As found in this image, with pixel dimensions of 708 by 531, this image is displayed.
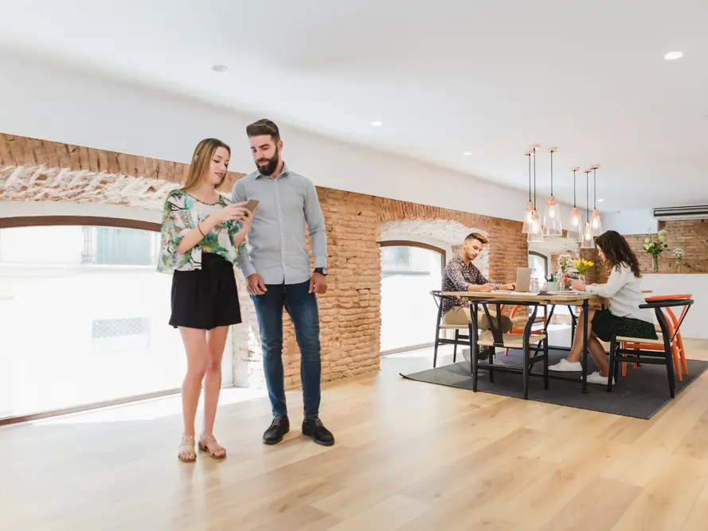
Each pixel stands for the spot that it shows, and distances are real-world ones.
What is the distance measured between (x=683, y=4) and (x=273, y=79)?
7.35 feet

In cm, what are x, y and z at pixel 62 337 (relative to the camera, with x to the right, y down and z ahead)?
(-215, 53, 387)

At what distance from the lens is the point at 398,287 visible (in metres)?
7.15

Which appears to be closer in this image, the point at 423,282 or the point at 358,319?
the point at 358,319

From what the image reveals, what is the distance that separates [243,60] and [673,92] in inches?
115

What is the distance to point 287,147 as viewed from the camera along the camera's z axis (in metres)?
4.43

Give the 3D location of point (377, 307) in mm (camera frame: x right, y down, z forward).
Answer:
(240, 426, 5332)

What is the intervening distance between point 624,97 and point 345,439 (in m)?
3.05

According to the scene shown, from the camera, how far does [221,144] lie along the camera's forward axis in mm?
2492

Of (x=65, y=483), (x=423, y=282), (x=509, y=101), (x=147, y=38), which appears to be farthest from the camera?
(x=423, y=282)

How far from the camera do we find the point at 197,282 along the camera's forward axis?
8.01 ft

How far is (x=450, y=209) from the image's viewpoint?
21.4 feet

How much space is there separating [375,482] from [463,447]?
0.68 m

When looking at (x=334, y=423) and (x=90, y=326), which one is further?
(x=90, y=326)

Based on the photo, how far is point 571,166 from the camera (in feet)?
20.3

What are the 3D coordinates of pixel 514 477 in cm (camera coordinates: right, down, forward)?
(72, 94, 236)

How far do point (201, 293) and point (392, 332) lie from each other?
4740 millimetres

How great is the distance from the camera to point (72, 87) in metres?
3.15

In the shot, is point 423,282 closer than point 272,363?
No

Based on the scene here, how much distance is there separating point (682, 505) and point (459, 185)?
16.5 ft

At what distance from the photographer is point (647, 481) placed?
233 cm

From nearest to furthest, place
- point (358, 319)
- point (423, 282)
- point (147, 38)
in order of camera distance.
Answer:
point (147, 38) → point (358, 319) → point (423, 282)

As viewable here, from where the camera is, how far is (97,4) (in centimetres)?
240
